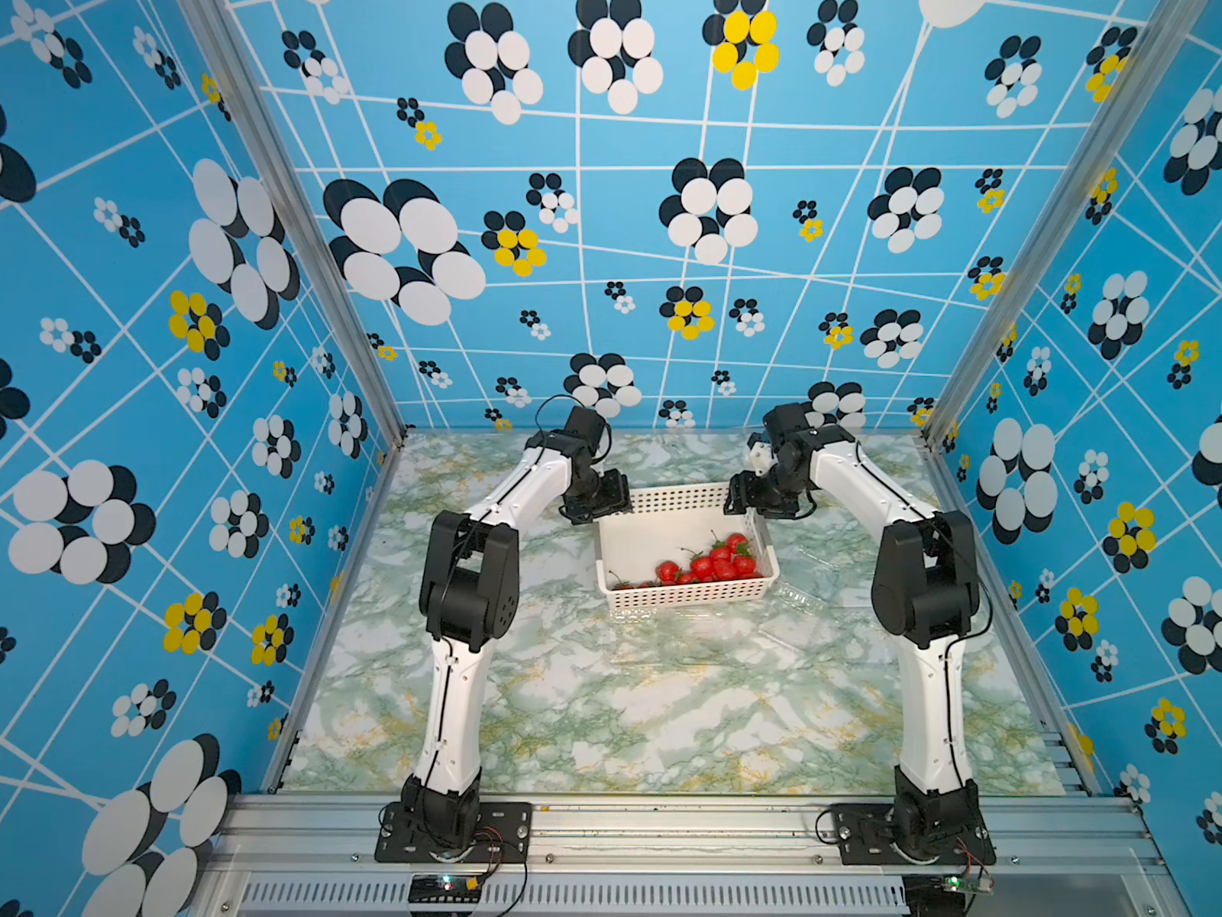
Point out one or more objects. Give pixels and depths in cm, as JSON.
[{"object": "green circuit board", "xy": [447, 888], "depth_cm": 73.6}, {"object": "circuit board", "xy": [929, 893], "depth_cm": 71.5}, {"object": "aluminium front frame rail", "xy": [271, 855], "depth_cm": 73.9}, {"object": "red strawberry", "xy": [744, 567], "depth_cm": 98.5}]
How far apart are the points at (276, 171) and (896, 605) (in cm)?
101.5
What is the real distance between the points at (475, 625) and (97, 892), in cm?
47.8
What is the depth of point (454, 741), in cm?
63.2
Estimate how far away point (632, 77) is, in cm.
77.0
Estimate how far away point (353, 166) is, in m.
0.851
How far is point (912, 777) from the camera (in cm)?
66.0
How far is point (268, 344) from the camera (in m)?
0.850
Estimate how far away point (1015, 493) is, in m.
1.013
